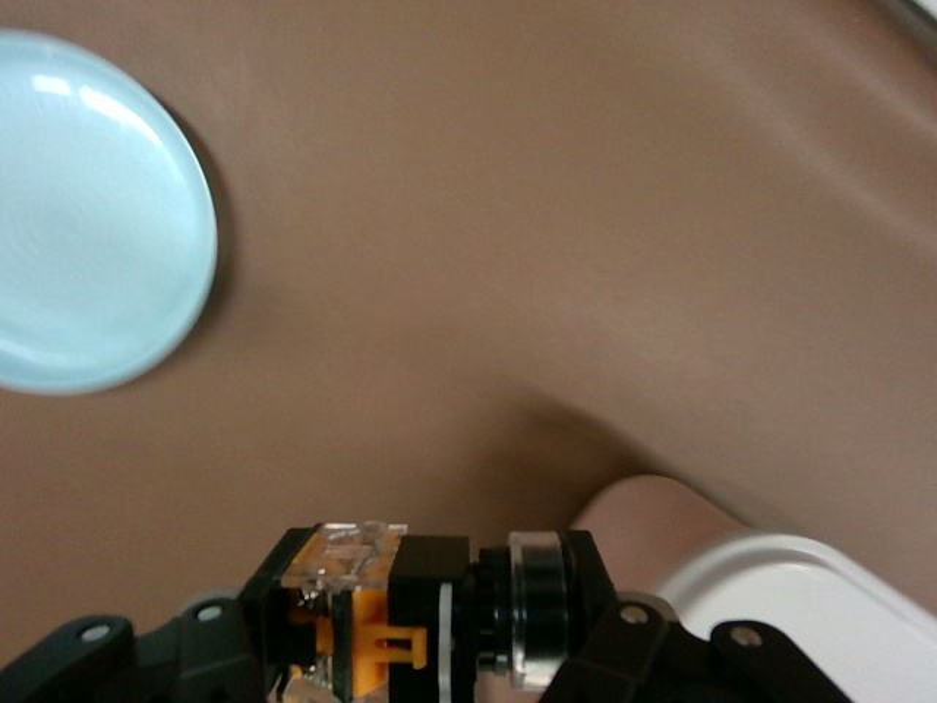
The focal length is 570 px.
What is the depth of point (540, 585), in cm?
12.6
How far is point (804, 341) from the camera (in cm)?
39.5
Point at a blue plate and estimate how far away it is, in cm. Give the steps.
Position in the image: (88, 235)
Edge pixels: (109, 63), (109, 387)
Size in pixels = 387 − 63 = 324 px
Actual size ≈ 17.6 cm
Depth = focal length × actual size ÷ size in pixels = 570 × 17.6 ÷ 324 = 31.0 cm
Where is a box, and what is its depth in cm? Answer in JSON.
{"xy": [820, 614], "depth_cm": 25.1}
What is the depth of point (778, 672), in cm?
9.4
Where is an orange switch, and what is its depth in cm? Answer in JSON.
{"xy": [403, 620], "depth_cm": 11.8}
